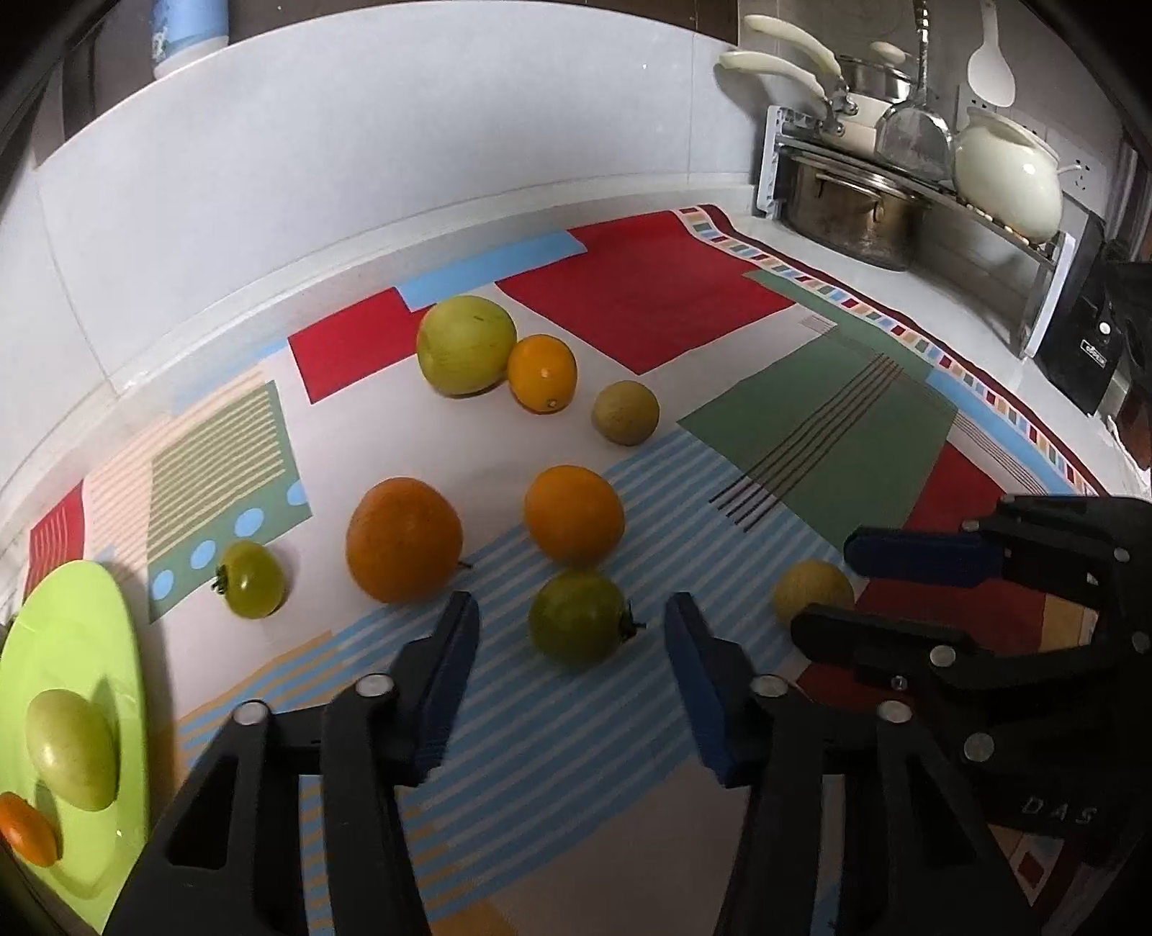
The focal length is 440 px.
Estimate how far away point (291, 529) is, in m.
0.166
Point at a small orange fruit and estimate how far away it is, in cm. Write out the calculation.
Pixel: (574, 515)
Edge pixels: (541, 474), (606, 556)
Size in pixels = √((606 − 541)² + (556 − 474)²) = 105 px
Real size ≈ 3.4 cm
Distance = focal length × real size ÷ size in pixels = 440 × 3.4 ÷ 105 = 14.2 cm
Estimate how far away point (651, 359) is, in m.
0.235
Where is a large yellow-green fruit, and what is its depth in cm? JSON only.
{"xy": [466, 336], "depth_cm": 18.7}
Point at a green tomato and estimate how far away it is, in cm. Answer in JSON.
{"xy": [250, 579], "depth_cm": 12.6}
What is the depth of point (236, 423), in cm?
21.4
